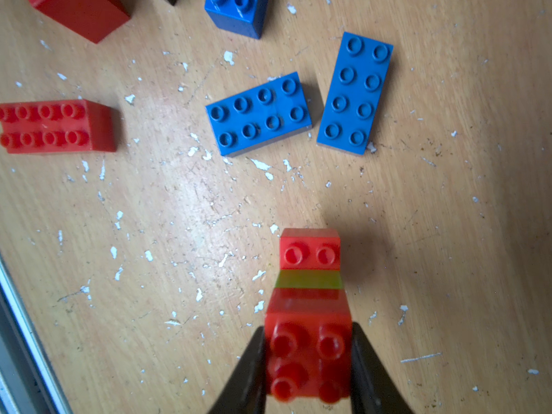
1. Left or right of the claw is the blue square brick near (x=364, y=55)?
right
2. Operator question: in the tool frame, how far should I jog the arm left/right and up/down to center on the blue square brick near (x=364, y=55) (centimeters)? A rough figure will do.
4 to the right, 10 up
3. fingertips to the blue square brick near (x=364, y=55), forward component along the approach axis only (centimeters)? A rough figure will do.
10
